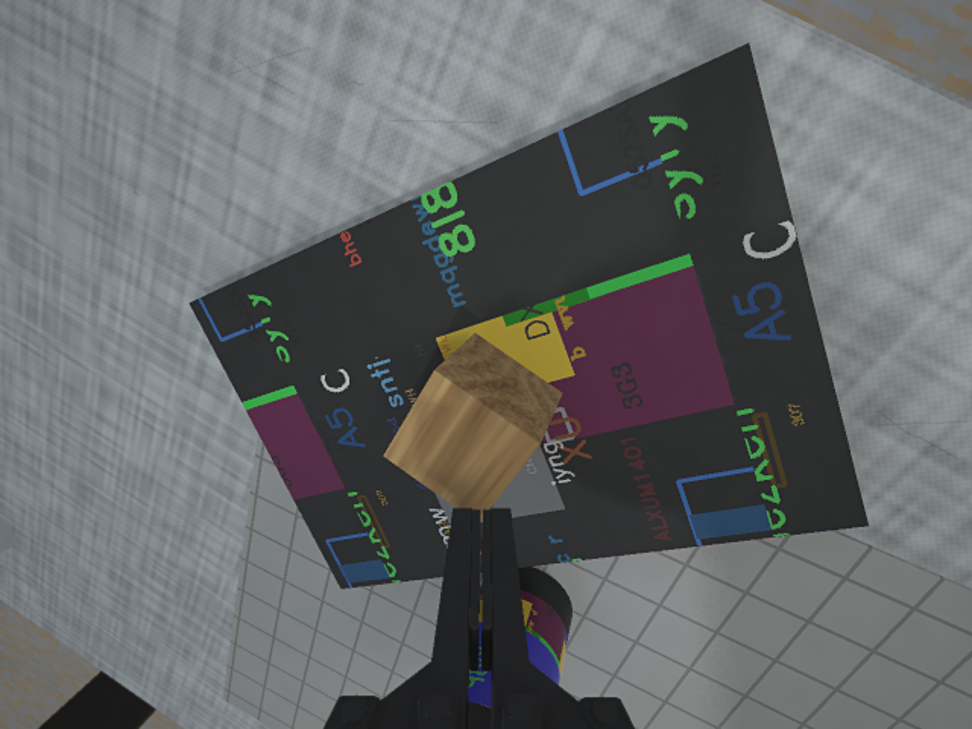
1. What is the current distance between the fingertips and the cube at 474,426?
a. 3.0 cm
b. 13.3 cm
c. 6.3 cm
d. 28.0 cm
a.
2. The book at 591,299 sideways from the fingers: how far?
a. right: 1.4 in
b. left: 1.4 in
a.
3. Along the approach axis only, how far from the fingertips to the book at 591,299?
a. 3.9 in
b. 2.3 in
b.
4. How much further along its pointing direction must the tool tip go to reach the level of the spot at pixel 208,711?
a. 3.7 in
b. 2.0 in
a.
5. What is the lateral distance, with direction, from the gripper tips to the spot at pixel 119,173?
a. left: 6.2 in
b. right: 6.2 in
a.
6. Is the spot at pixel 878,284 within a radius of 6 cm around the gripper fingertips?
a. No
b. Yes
a.
